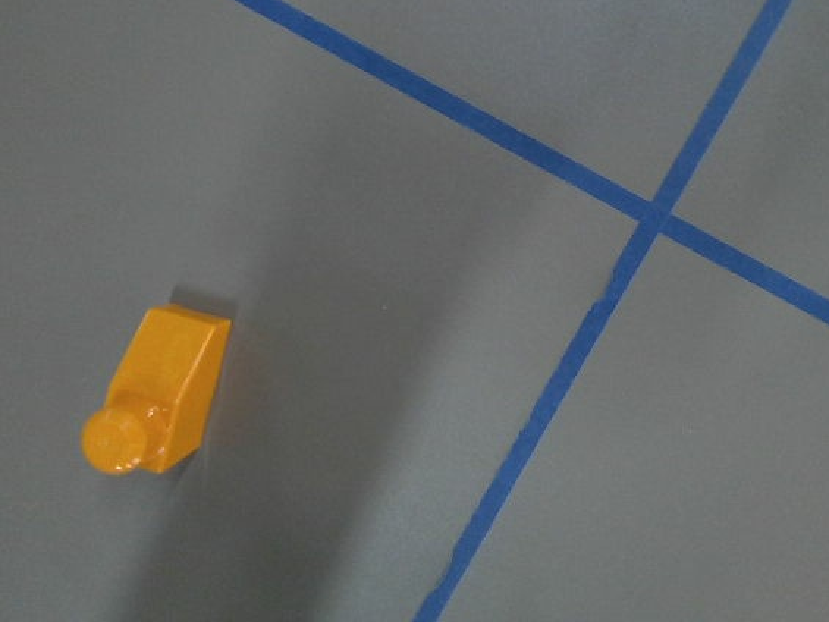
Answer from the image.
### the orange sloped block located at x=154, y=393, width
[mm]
It measures about 46 millimeters.

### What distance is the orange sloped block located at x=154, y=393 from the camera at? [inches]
Its depth is about 11.3 inches.

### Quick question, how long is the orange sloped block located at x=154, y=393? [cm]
I make the orange sloped block located at x=154, y=393 about 7.4 centimeters.

